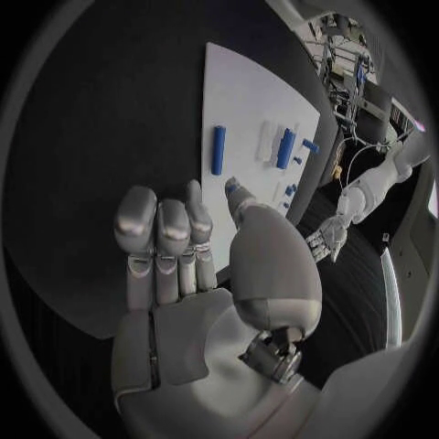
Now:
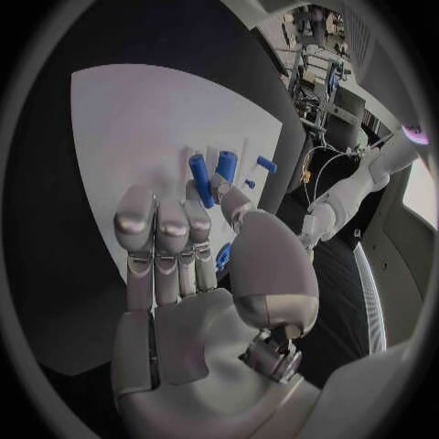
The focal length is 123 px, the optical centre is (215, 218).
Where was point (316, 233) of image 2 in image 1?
[349, 214]
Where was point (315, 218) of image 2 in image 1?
[348, 199]
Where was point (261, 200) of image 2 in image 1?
[300, 182]
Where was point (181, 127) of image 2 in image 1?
[263, 106]
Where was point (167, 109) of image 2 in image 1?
[257, 91]
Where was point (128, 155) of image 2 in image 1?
[233, 115]
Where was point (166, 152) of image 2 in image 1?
[254, 120]
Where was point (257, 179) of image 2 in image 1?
[303, 157]
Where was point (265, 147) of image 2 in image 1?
[308, 132]
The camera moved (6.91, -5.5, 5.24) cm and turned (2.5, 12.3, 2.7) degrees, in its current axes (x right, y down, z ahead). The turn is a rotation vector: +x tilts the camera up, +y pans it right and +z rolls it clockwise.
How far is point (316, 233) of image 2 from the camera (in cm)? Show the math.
Match in image 1: (349, 214)
Lens distortion: too large to triangulate
Depth by eye ≈ 30.0 cm
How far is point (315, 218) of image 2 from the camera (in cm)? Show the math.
Match in image 1: (348, 199)
Lens distortion: too large to triangulate
Depth by eye ≈ 30.4 cm
